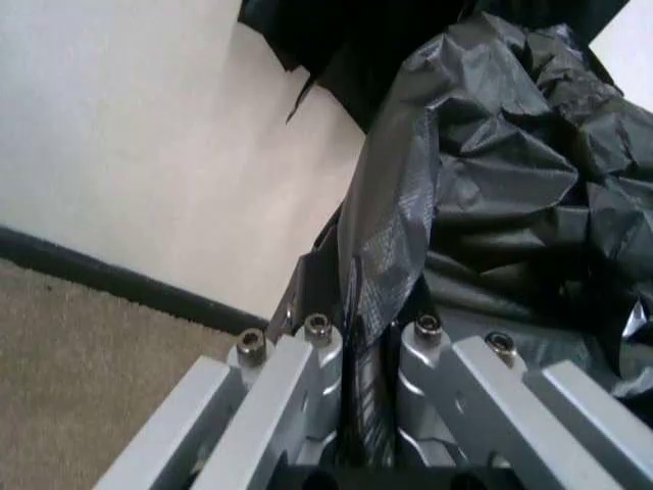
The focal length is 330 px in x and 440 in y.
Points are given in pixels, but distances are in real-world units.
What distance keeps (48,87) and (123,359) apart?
300 mm

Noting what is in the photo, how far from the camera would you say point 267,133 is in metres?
0.39

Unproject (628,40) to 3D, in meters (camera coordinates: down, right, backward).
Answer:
(-0.177, 0.342, -0.366)

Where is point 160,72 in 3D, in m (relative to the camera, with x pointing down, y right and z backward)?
(-0.138, -0.170, -0.339)

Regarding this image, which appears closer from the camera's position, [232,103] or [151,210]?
[232,103]

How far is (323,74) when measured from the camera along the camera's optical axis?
341 millimetres

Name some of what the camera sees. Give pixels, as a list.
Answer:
- film (479, 174)

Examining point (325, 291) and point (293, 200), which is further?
point (293, 200)

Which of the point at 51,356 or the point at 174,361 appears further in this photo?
the point at 174,361

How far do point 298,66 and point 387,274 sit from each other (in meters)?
0.30

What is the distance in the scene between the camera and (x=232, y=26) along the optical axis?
1.054 feet

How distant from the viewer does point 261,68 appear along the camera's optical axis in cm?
35.0

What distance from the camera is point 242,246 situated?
498 millimetres

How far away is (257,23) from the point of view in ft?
0.98

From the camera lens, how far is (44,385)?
428mm

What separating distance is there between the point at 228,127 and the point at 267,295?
254 millimetres

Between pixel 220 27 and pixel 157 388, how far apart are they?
407 mm

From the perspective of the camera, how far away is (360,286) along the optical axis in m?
0.09
